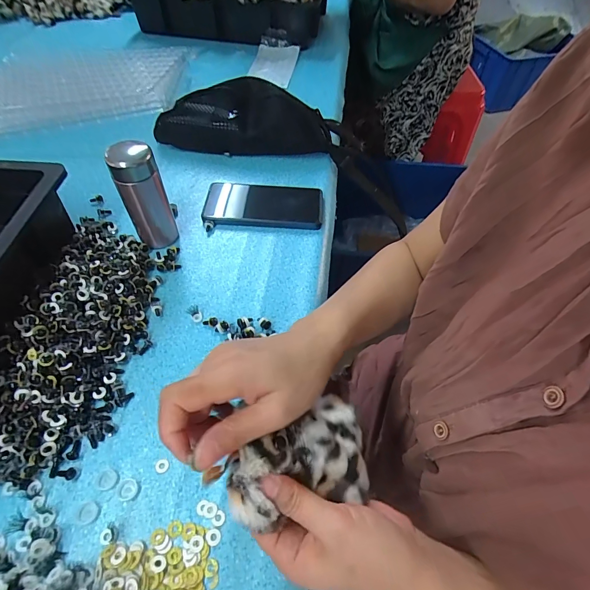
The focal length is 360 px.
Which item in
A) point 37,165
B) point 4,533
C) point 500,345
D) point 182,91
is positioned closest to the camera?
point 500,345

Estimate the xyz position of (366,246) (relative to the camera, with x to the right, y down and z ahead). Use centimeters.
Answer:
(32.7, -22.0, 164.3)

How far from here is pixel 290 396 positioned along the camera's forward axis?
0.795 feet

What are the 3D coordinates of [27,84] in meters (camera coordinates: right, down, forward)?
(-0.447, -0.351, 0.599)

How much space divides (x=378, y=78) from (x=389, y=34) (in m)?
0.13

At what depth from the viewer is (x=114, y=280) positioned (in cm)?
40.7

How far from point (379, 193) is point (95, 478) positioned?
1.46m

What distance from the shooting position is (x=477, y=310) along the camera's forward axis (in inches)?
10.53

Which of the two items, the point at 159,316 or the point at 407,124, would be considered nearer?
the point at 159,316

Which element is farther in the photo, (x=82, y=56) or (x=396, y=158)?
(x=396, y=158)

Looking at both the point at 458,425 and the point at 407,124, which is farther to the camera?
the point at 407,124

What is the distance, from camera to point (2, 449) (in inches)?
12.36

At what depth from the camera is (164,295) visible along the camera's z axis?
42.9 cm

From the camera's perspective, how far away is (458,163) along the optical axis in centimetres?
150.7

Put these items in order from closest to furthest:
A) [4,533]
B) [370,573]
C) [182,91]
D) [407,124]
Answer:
[370,573] → [4,533] → [182,91] → [407,124]

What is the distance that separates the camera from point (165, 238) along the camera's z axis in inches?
18.60

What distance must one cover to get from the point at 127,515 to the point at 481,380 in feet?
0.99

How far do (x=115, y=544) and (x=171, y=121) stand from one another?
0.55 meters

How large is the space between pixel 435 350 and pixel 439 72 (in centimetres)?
126.5

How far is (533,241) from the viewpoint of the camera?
24.2 cm

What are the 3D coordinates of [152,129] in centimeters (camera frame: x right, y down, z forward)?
(-23.1, -26.9, 58.2)

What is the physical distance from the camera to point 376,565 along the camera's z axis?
0.21m

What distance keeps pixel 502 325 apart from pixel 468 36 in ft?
4.33
